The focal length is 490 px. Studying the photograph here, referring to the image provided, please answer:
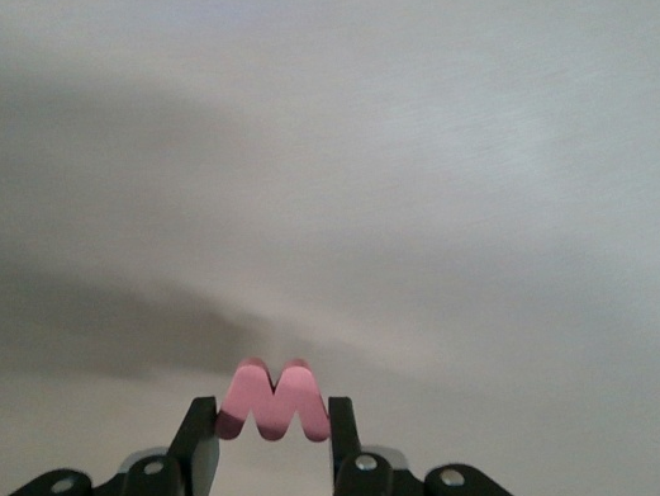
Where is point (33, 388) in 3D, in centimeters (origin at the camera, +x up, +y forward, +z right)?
(-5.7, 19.2, -12.1)

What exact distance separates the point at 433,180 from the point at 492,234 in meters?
0.034

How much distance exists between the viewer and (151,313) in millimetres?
192

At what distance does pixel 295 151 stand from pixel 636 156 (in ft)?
0.457

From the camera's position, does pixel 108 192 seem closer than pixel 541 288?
Yes

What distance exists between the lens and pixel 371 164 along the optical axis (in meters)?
0.189

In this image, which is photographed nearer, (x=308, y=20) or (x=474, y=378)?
(x=308, y=20)

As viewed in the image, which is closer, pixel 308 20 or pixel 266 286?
pixel 308 20

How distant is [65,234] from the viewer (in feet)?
0.586

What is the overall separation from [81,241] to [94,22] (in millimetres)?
78

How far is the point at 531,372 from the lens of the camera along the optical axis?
8.82 inches

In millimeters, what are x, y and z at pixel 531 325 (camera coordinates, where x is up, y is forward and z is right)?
(-34, 218, 87)

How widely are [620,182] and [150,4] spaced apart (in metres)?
0.194

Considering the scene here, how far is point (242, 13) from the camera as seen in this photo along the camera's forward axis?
16.8 centimetres

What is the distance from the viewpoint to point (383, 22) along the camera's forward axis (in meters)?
0.176

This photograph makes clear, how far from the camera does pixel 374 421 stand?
21.9 centimetres

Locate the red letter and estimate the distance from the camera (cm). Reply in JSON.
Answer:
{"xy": [272, 400], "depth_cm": 14.8}

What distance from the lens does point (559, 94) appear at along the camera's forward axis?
0.633 ft
